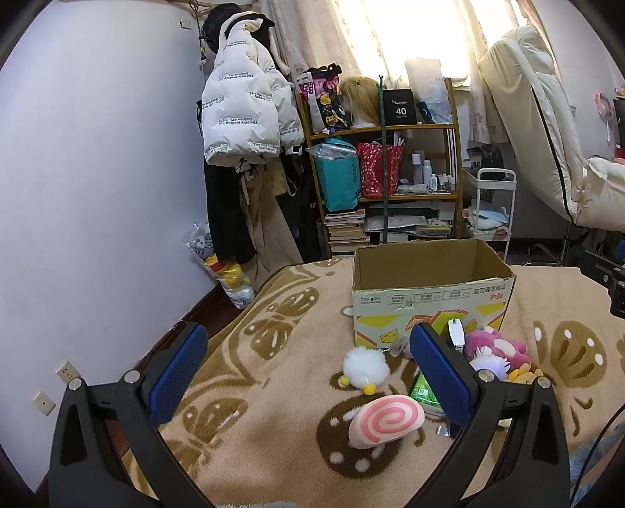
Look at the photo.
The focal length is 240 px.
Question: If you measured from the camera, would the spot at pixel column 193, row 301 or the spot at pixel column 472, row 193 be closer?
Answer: the spot at pixel column 472, row 193

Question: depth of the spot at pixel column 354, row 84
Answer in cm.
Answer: approximately 88.0 cm

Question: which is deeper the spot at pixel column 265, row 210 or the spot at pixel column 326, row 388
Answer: the spot at pixel column 265, row 210

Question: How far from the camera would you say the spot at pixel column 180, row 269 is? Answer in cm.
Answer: approximately 107.8 cm

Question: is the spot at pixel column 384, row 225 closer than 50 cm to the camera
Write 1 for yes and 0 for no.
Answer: 0

